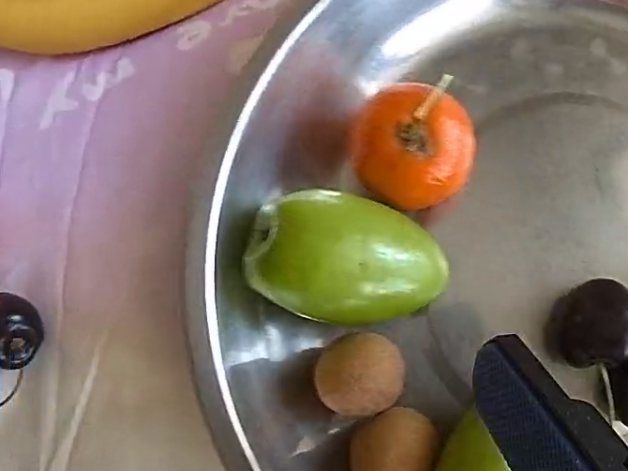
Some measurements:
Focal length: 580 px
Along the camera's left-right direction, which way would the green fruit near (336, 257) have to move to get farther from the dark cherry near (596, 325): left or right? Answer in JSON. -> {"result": "left"}
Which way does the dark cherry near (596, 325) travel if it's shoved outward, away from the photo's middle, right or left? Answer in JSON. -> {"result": "right"}
